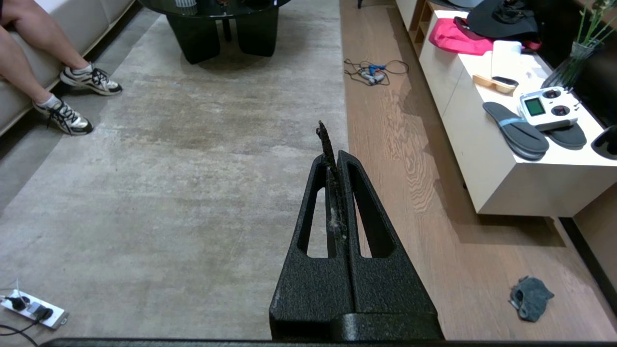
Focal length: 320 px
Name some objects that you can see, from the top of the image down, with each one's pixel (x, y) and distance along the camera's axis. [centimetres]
black cap: [490, 19], 149.6 cm
black glass coffee table: [193, 22], 174.6 cm
pink cap: [446, 35], 144.6 cm
glass vase: [565, 75], 115.4 cm
white sneaker: [96, 79], 161.5 cm
white remote controller: [549, 108], 105.2 cm
white sneaker: [69, 121], 143.4 cm
gray flip-flop: [571, 137], 102.4 cm
gray flip-flop: [523, 139], 99.0 cm
white cabinet: [561, 183], 105.8 cm
gray cloth: [530, 297], 105.0 cm
white power strip: [59, 317], 97.3 cm

